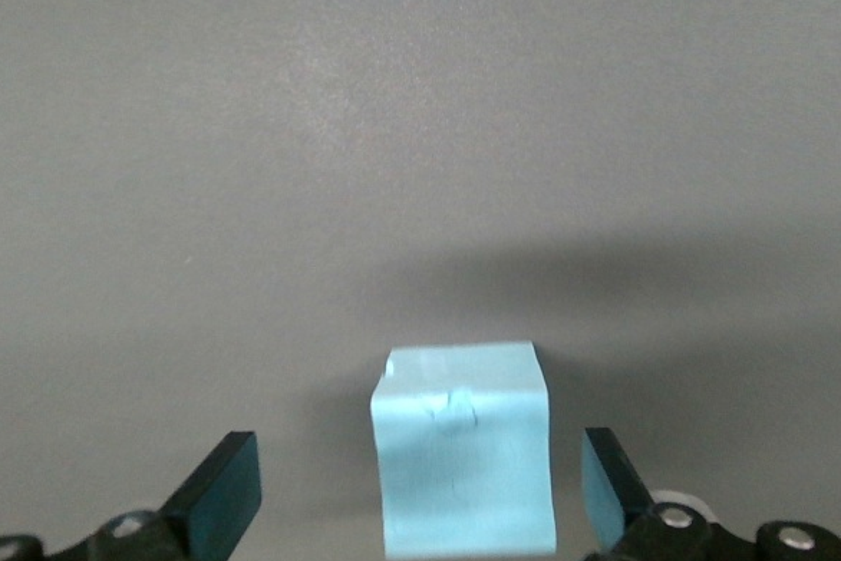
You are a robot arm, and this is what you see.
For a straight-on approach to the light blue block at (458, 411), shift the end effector 10 millimeters to the right and 10 millimeters up.
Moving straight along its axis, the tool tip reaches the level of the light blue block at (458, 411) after 18 millimeters.
